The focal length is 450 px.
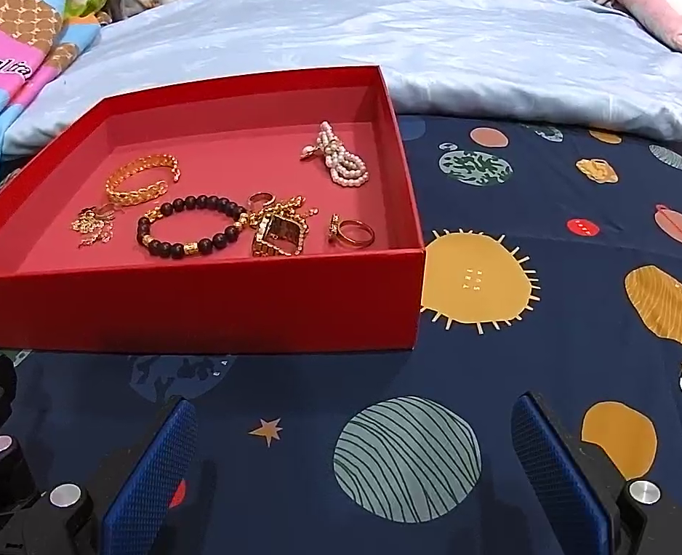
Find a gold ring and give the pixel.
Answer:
(352,231)

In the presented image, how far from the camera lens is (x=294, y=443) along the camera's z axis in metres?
0.149

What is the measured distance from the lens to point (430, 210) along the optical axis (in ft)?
0.826

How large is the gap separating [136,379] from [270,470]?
0.072 meters

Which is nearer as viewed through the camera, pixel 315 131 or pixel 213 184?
pixel 213 184

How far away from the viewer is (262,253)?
0.711ft

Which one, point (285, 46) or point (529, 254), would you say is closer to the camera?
point (529, 254)

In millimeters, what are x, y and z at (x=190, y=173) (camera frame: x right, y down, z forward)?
(-108, -74, 303)

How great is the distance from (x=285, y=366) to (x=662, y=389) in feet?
0.520

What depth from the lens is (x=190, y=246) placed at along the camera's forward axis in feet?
0.753

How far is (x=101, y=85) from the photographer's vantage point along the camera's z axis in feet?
1.348

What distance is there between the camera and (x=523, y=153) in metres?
0.309

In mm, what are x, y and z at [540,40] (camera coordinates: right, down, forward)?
(270, -326, 512)

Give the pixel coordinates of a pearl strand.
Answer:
(342, 156)

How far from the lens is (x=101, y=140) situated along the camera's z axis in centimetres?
33.2

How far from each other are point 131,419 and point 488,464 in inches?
5.26

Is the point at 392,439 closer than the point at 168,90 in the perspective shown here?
Yes

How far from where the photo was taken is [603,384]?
15.6cm

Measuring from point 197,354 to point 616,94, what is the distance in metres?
0.410
